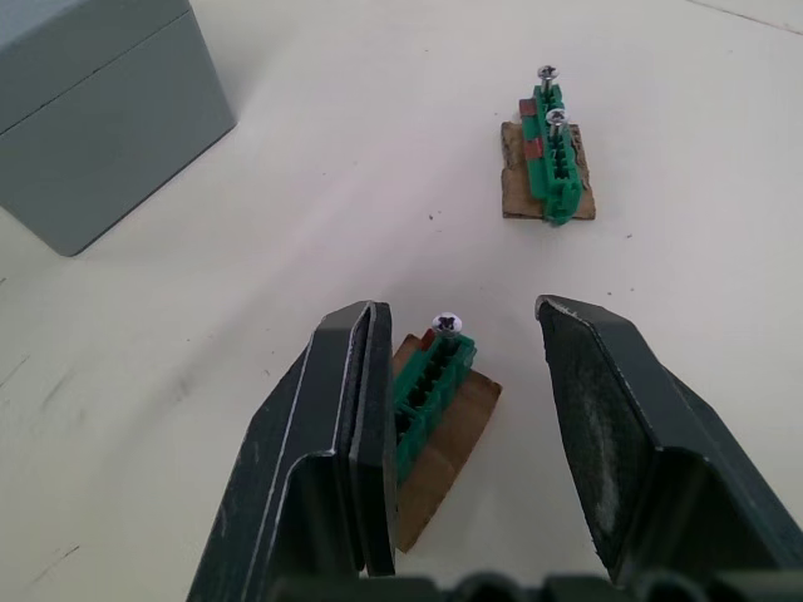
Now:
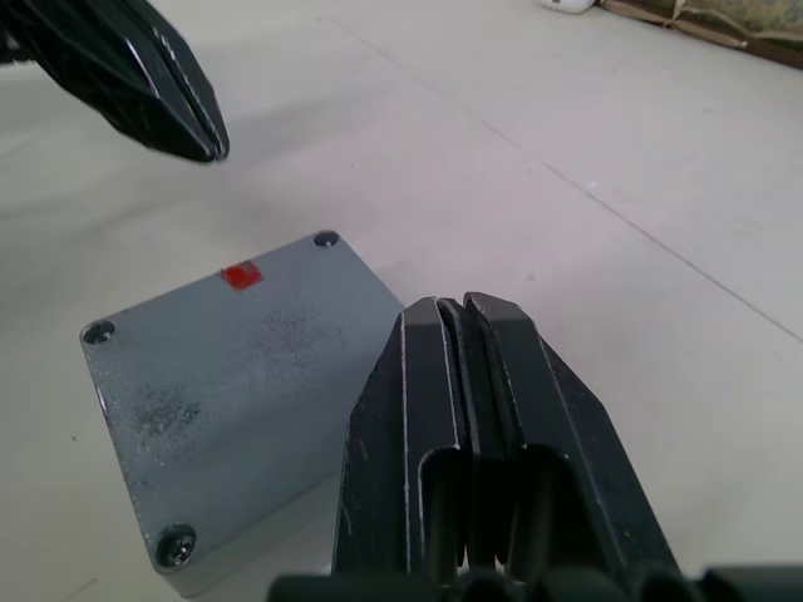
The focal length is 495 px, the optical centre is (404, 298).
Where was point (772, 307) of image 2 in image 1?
out of view
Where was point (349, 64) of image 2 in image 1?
out of view
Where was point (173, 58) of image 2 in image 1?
out of view
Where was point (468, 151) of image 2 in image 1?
out of view
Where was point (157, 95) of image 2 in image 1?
out of view
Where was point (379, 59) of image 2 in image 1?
out of view
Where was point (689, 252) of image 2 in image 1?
out of view
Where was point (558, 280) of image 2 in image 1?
out of view
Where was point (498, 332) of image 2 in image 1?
on the gripper
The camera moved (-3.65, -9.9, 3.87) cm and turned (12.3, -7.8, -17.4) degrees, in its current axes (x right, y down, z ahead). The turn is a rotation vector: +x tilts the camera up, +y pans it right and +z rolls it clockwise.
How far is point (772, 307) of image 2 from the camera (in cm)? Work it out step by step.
Match in image 1: out of view, so can't triangulate
Estimated depth ≈ 20.2 cm
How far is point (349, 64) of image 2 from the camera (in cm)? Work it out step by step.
Match in image 1: out of view, so can't triangulate
Estimated depth ≈ 35.4 cm
